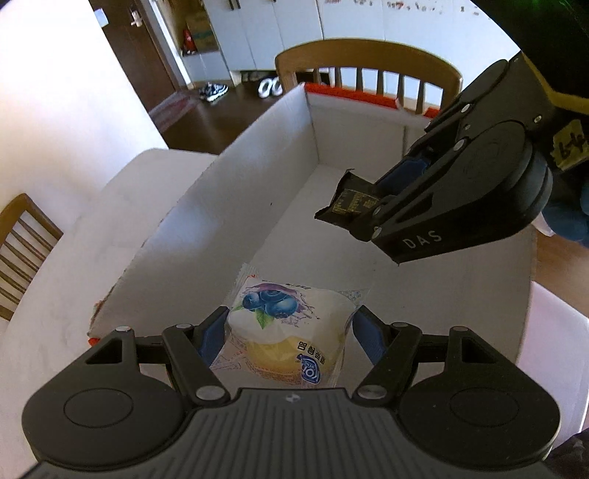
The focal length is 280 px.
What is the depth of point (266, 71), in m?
1.93
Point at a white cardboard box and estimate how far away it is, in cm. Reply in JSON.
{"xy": [236, 206], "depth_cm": 20.6}
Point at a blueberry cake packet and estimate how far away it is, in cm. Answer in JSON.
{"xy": [291, 324], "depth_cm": 12.2}
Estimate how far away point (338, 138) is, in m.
0.24
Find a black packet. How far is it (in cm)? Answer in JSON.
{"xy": [346, 203], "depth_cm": 18.0}
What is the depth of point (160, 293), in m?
0.16
